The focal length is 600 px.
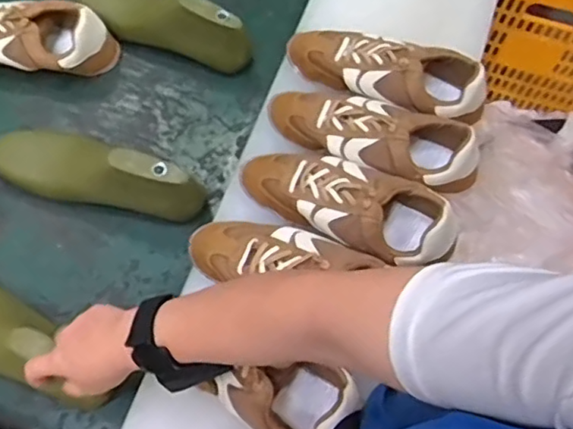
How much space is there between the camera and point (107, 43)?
80.4cm

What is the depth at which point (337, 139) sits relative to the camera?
66.2 centimetres

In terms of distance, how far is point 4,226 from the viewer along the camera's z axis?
0.72 m

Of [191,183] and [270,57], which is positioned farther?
[270,57]

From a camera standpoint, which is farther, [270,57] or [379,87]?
[270,57]

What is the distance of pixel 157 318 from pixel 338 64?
0.38 m

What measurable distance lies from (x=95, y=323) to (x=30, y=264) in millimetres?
221

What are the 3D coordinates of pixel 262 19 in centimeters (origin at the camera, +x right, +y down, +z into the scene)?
(-3.3, -27.3, 83.0)

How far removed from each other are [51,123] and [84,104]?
4.8 cm

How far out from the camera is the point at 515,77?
1212 millimetres

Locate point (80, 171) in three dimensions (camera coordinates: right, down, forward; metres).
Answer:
(-0.232, -0.048, 0.670)

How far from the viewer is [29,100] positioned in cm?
78.3

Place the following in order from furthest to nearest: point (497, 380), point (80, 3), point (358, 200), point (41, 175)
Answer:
point (80, 3)
point (41, 175)
point (358, 200)
point (497, 380)

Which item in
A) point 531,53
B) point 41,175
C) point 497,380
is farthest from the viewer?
point 531,53

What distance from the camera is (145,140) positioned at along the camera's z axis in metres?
0.77

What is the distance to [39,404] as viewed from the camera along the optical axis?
2.118ft

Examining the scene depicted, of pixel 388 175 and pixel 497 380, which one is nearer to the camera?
pixel 497 380

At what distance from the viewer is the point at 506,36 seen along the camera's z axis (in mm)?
1121

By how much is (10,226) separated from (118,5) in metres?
0.31

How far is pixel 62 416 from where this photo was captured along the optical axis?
0.64 metres

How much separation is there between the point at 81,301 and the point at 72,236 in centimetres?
8.1

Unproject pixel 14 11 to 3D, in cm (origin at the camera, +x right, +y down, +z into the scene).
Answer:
(-34.6, -25.8, 76.0)

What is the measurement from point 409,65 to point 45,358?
0.49 metres
